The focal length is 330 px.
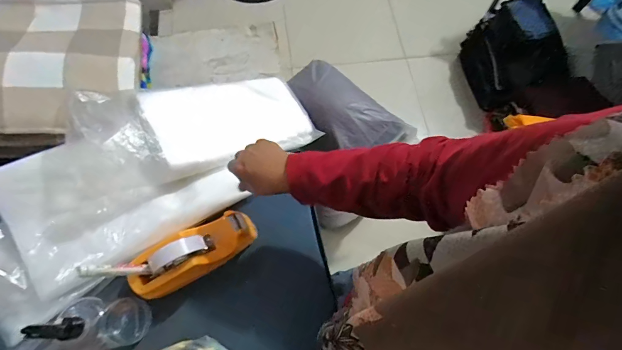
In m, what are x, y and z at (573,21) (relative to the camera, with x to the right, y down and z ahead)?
(1.661, -0.972, 2.112)

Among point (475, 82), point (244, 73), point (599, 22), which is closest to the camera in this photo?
point (244, 73)

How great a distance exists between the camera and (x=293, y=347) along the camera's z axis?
0.546 meters

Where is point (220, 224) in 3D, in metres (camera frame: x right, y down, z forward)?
(-0.154, 0.083, 0.565)

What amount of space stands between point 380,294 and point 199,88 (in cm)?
52.2

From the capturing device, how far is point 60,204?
0.563 m

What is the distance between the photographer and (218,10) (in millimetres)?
1974

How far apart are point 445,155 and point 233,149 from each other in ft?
1.262

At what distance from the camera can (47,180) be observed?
56.6cm

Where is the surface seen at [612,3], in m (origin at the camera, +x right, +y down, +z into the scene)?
(1.700, -0.969, 1.882)

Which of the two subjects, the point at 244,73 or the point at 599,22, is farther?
the point at 599,22

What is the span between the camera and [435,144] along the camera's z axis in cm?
40.2

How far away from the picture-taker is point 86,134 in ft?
1.671

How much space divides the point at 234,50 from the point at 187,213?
1.467 ft

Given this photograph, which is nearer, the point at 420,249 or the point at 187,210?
the point at 420,249

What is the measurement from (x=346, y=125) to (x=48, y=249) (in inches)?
26.86

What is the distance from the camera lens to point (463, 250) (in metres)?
0.232

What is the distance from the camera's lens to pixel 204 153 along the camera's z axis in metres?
0.596

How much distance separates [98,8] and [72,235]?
0.458 metres

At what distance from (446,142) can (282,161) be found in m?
0.212

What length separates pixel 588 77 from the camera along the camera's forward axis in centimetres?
129.3

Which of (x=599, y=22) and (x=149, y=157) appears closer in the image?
(x=149, y=157)

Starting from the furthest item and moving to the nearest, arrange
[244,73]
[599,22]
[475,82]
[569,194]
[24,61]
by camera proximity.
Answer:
[599,22] > [475,82] > [244,73] > [24,61] > [569,194]
